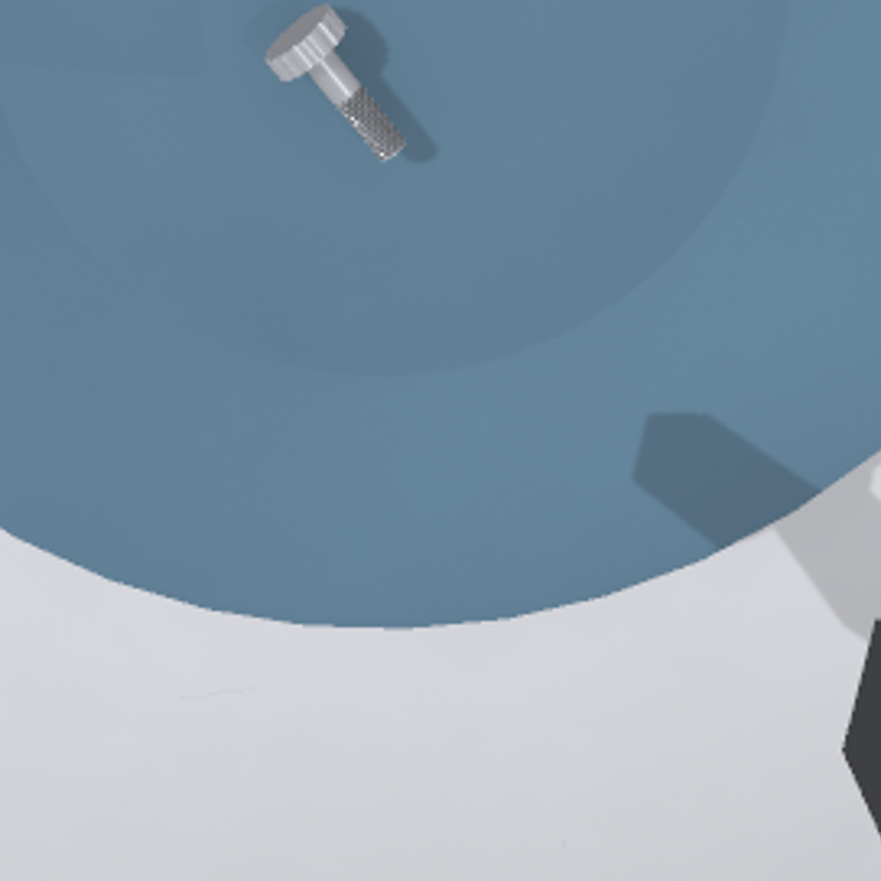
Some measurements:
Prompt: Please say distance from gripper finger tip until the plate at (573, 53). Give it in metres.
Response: 0.132 m

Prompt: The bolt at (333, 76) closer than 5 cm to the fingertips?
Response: no

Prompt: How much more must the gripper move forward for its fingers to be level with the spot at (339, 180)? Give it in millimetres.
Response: 129 mm

